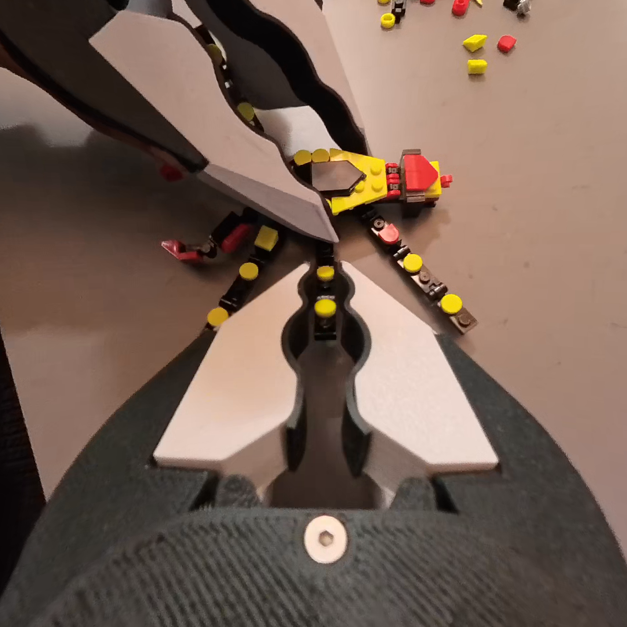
How much further from the camera does the spot at <468, 73> appear to be than the spot at <210, 179>? Reply in plain English. The spot at <468, 73> is farther by 6.1 centimetres.
Identify the one closer to the camera: the spot at <541, 120> or the spot at <256, 329>. Reply in plain English. Should be the spot at <256, 329>.
how far is it the spot at <541, 120> to the spot at <213, 203>
Reply in plain English. 17.1 centimetres
Find the distance between the spot at <213, 203> and the camera. Reply in plain English. 17.8 centimetres.
